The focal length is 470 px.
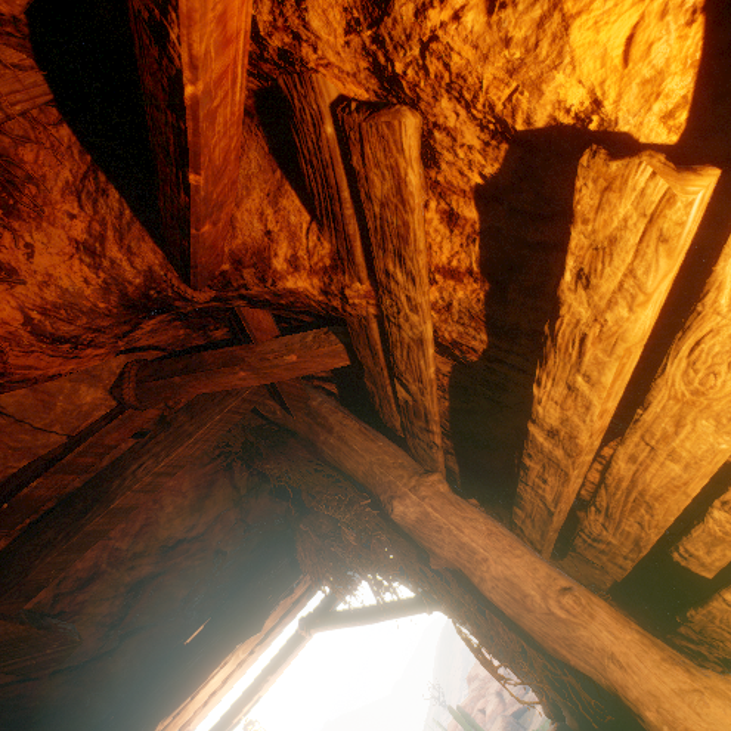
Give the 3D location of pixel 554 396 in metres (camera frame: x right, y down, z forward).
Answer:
(0.61, 0.10, 1.49)

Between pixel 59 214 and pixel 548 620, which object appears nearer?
pixel 59 214

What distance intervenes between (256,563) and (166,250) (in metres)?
3.62

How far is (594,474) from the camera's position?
7.69ft

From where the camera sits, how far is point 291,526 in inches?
172

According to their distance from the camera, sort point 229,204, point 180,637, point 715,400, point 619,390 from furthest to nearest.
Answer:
point 180,637, point 229,204, point 619,390, point 715,400

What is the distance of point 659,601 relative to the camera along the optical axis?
274 cm

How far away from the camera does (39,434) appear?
100.0 inches

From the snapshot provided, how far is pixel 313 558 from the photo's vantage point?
162 inches

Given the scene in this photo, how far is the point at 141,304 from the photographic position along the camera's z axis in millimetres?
2256

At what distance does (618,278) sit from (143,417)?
8.52 feet

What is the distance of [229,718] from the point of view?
236 inches

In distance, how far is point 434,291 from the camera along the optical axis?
179 cm

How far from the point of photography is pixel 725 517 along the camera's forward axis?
1315 mm

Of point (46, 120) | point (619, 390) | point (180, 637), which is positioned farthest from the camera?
point (180, 637)

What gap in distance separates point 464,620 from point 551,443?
141cm

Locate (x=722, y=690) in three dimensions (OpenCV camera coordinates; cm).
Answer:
(150, 136, 182)

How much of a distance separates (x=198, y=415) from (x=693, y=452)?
2.65 metres

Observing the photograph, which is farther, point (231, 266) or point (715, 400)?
point (231, 266)

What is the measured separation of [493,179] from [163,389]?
2.05 m

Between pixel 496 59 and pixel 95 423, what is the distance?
2640 millimetres

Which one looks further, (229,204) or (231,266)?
(231,266)

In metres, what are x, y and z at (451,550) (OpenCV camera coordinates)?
(0.46, 1.00, 2.45)
